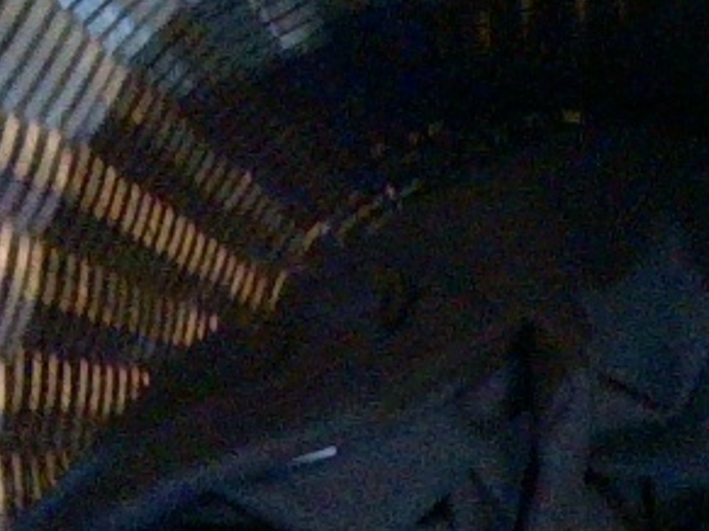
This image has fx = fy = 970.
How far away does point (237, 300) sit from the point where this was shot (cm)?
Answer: 41 centimeters
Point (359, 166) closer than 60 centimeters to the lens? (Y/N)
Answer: Y
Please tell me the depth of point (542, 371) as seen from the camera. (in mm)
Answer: 292 millimeters
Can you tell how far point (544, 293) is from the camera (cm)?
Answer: 31 centimeters
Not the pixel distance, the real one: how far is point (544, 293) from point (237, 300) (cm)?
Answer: 15 centimeters
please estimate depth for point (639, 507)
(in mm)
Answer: 299 millimeters
